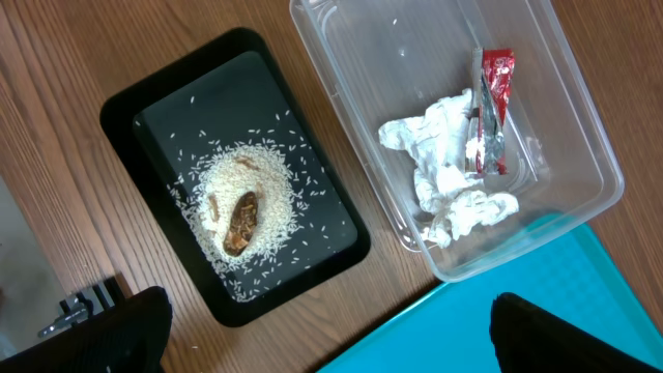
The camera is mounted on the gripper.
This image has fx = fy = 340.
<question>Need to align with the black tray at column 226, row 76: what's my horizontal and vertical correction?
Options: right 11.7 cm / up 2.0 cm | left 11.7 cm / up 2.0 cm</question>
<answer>left 11.7 cm / up 2.0 cm</answer>
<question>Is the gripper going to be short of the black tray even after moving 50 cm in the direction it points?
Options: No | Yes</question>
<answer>No</answer>
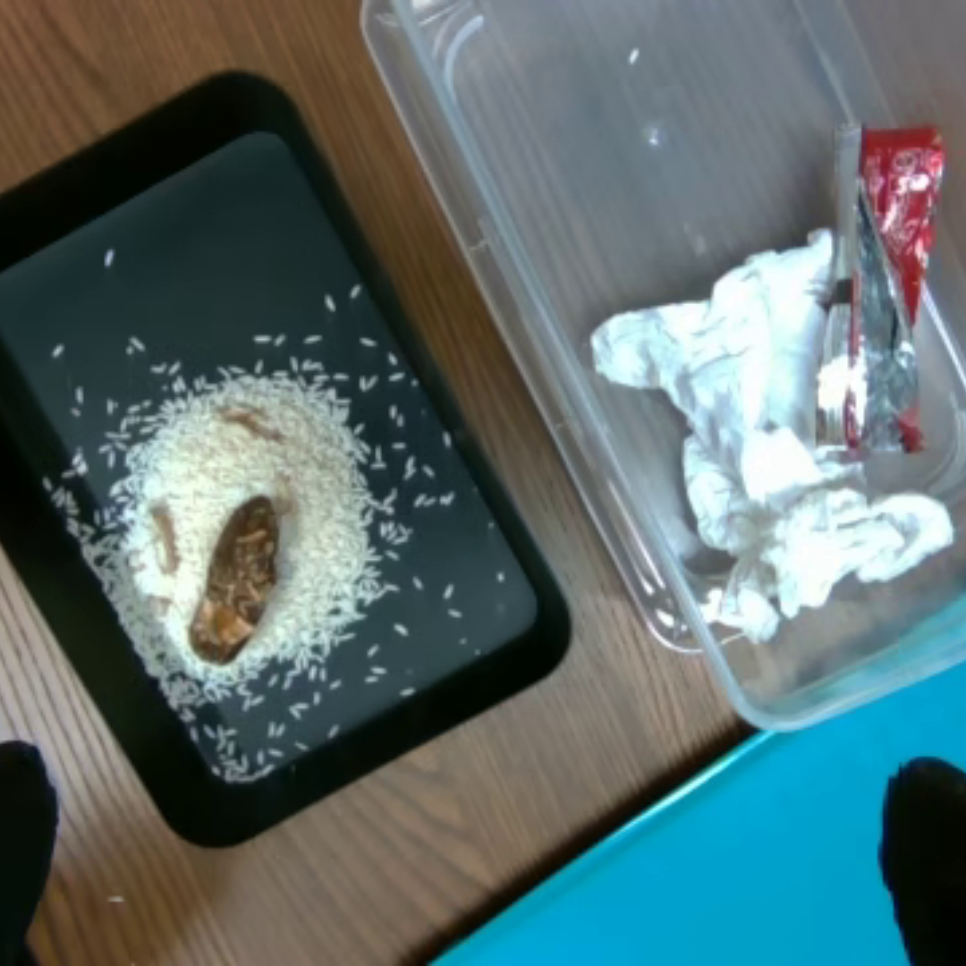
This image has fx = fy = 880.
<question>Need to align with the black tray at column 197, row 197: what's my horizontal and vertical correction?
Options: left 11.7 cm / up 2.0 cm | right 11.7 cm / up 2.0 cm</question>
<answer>left 11.7 cm / up 2.0 cm</answer>
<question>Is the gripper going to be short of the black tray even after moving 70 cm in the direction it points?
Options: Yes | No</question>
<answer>No</answer>
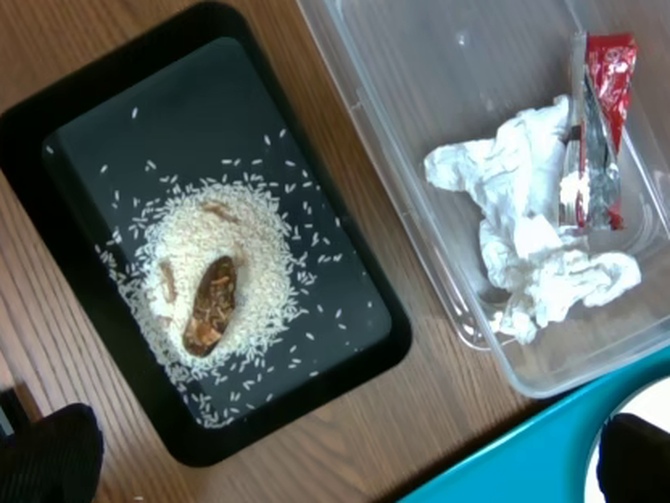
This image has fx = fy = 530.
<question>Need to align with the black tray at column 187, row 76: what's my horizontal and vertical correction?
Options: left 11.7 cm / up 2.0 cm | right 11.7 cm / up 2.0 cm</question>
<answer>left 11.7 cm / up 2.0 cm</answer>
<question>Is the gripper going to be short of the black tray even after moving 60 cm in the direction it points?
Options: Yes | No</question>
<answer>No</answer>
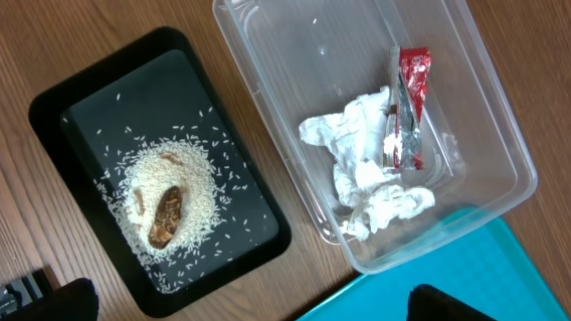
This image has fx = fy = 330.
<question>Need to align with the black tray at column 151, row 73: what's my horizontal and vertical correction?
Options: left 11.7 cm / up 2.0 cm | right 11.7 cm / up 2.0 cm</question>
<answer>left 11.7 cm / up 2.0 cm</answer>
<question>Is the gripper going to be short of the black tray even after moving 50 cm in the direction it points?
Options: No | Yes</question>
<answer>No</answer>
